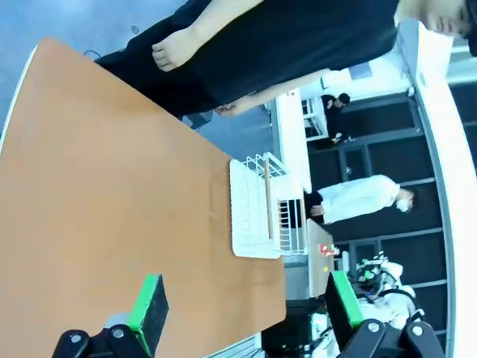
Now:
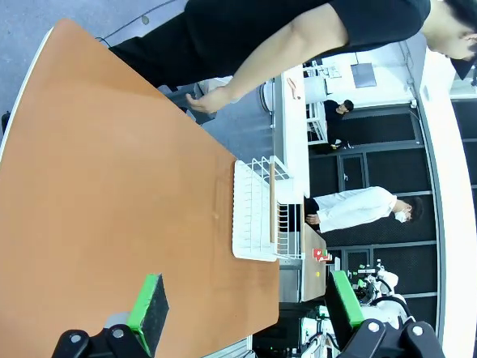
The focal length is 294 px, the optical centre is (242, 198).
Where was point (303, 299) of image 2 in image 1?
[311, 295]
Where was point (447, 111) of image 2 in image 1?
[445, 96]
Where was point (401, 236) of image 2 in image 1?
[407, 226]
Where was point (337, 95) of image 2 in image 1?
[333, 89]
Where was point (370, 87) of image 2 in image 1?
[366, 78]
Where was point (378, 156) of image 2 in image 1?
[379, 147]
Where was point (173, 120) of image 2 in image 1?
[167, 127]
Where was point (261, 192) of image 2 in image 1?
[257, 189]
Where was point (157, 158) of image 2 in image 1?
[149, 164]
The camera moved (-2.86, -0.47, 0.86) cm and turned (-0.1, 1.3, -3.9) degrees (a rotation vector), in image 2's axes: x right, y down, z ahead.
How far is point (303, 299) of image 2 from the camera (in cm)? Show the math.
Same point in image 1: (311, 295)
Lens distortion: too large to triangulate
Depth by eye ~ 191.9 cm
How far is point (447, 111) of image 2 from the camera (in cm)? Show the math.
Same point in image 1: (445, 96)
Lens distortion: too large to triangulate
Depth by eye ~ 308.0 cm
